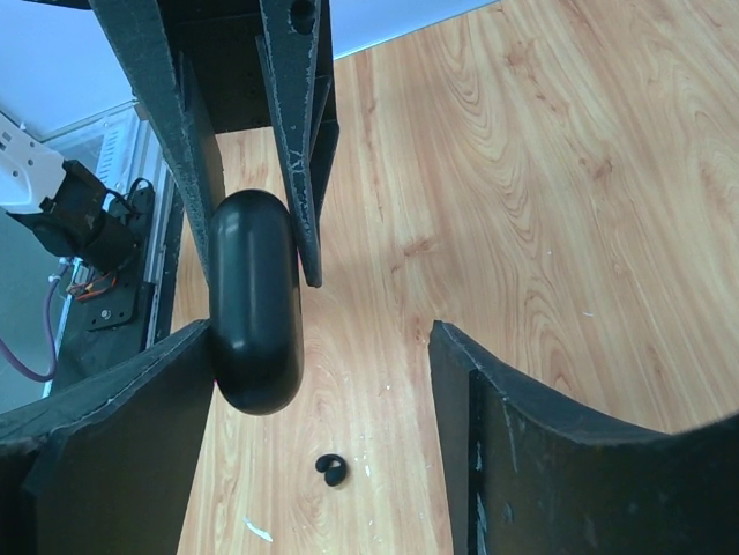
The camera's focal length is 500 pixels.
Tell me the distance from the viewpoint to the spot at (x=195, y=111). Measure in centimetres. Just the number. 15.2
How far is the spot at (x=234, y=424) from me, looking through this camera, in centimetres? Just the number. 46.0
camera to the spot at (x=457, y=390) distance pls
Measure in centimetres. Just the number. 11.0
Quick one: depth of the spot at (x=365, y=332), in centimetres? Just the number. 46.5
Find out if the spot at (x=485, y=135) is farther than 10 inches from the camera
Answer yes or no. Yes.
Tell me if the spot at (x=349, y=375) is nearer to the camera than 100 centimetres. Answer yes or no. Yes.
